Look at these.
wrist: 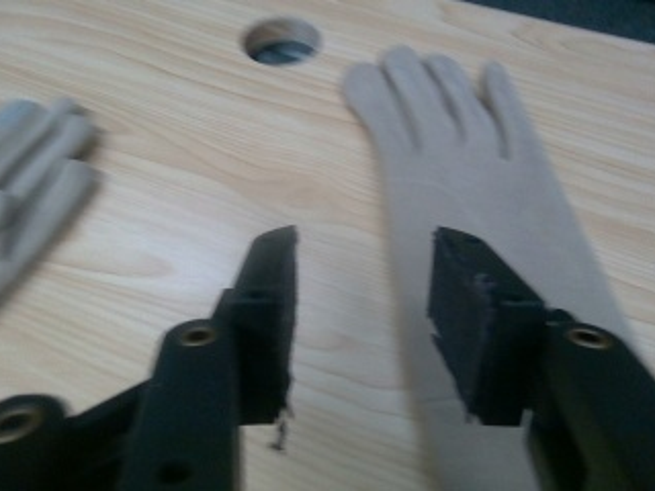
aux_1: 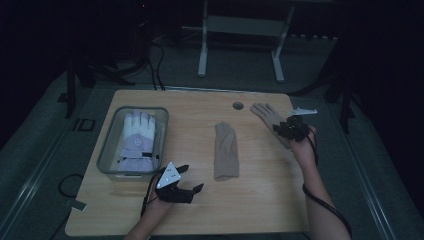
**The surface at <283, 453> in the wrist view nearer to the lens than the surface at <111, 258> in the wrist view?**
Yes

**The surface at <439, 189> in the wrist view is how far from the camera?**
About 20.1cm

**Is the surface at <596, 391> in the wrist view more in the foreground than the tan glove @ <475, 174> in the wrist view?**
Yes

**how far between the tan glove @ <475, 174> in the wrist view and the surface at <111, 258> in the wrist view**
About 17.0cm

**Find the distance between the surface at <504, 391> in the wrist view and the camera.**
About 8.2cm

